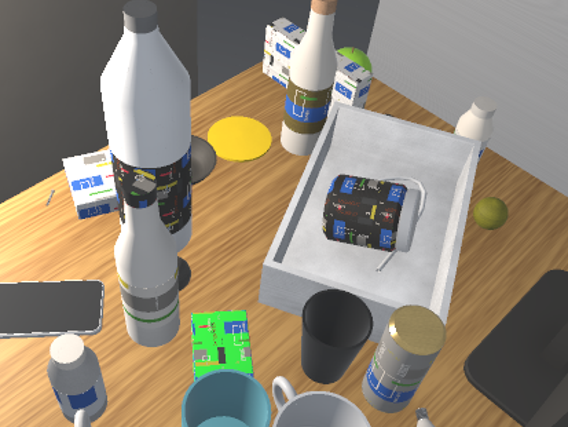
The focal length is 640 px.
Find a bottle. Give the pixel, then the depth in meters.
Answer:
[147, 265], 0.588 meters

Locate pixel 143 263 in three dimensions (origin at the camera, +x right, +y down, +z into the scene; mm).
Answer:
(-130, 47, 587)

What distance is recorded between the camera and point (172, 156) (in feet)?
2.17

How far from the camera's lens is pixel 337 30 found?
2305 millimetres

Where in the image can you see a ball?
(490, 212)

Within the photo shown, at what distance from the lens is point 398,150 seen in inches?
35.64

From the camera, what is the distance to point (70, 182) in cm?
80.4

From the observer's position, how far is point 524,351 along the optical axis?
0.73m

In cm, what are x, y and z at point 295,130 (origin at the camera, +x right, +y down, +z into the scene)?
(1.5, -11.4, 88.9)

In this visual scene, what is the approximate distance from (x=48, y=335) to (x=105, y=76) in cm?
28.8

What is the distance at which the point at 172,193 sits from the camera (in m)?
0.70

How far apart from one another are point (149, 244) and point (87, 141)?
0.79 metres

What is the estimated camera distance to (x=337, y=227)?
76.0 cm

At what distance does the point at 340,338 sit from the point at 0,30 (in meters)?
0.73

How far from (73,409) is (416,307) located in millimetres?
342

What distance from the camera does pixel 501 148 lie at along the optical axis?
4.034 feet
